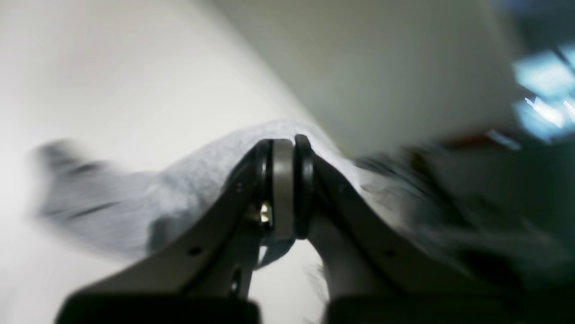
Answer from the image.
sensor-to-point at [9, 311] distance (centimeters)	26.7
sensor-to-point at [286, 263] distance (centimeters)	51.0
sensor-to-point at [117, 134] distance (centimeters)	37.4
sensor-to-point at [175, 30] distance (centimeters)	48.6
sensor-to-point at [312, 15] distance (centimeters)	50.7
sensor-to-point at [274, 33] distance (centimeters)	55.5
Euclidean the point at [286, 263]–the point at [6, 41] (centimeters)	55.7
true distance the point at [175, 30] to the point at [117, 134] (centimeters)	24.8
